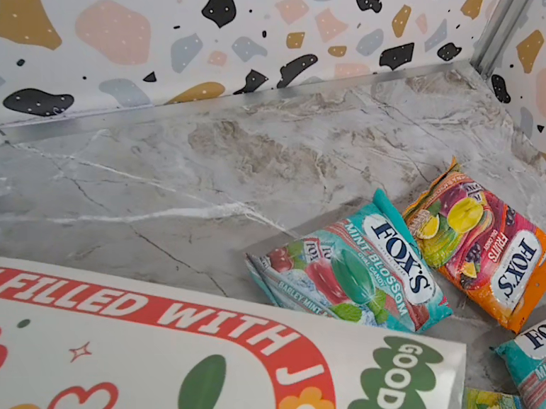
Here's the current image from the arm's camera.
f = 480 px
Report the depth value at the spot at pixel column 125, row 362. -> The spot at pixel column 125, row 362 sits about 19.1 cm away.
What's the camera depth reading for the spot at pixel column 542, row 296? -> About 46.0 cm.
i need the depth for the spot at pixel column 327, row 114 -> Maybe 56.8 cm.
Is the spot at pixel column 32, row 223 further away from the camera than the spot at pixel column 326, row 61? -> no
distance from camera to the spot at pixel column 142, row 12? -> Roughly 49.0 cm from the viewpoint.
The spot at pixel column 486, row 208 — depth? -> Roughly 47.5 cm.
how far between the spot at pixel column 542, row 296 and the spot at pixel column 32, row 223 -> That's roughly 47.1 cm.
